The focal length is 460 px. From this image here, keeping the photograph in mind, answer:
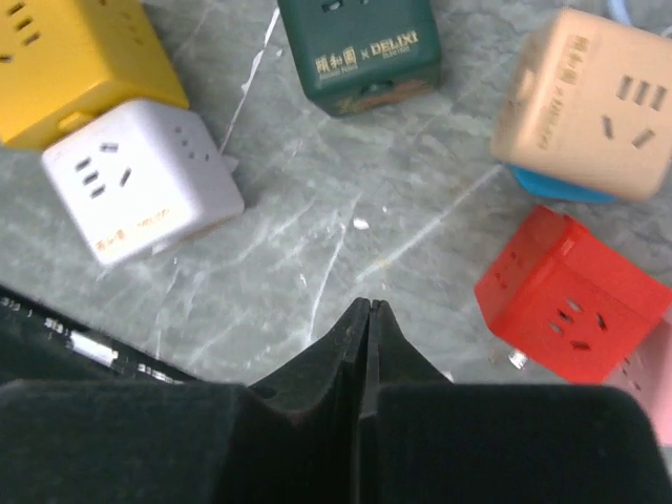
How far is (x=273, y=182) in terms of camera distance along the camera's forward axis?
0.830 ft

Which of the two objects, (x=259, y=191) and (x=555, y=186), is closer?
(x=555, y=186)

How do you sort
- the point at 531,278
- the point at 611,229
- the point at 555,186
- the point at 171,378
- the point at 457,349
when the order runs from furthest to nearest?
the point at 171,378
the point at 457,349
the point at 611,229
the point at 555,186
the point at 531,278

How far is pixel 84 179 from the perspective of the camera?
8.09 inches

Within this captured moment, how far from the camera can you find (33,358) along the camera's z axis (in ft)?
1.00

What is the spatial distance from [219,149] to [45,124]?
0.259 ft

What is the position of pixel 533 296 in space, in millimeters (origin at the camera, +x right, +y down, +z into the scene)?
(84, 19, 185)

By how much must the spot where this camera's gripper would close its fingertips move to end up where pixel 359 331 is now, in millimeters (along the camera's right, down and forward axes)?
(-5, 1, -39)

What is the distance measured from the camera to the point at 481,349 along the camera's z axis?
25.9 centimetres

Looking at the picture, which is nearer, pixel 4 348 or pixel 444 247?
pixel 444 247

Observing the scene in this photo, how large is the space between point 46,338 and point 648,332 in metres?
0.33

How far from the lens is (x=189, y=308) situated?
0.28 meters

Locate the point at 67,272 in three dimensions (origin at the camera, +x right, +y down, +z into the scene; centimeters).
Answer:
(-15.8, 1.2, 28.7)

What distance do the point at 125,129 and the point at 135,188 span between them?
0.02 m

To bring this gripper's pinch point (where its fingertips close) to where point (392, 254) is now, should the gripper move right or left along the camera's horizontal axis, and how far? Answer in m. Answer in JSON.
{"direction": "right", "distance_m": 0.020}

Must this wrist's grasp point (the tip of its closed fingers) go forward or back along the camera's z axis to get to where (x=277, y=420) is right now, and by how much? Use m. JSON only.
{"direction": "back", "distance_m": 0.104}

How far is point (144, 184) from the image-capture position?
201mm

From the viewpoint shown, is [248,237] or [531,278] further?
[248,237]

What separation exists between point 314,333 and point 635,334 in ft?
0.55

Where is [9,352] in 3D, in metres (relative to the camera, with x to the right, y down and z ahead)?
(-0.202, 0.063, 0.307)

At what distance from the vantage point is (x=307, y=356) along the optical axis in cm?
9.6

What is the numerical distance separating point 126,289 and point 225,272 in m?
0.06

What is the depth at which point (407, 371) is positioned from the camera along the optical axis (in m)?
0.09

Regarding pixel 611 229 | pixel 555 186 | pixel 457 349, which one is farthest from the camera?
pixel 457 349

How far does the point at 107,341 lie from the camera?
0.30 metres

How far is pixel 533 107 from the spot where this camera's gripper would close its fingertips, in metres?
0.09

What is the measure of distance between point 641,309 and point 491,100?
0.399 feet
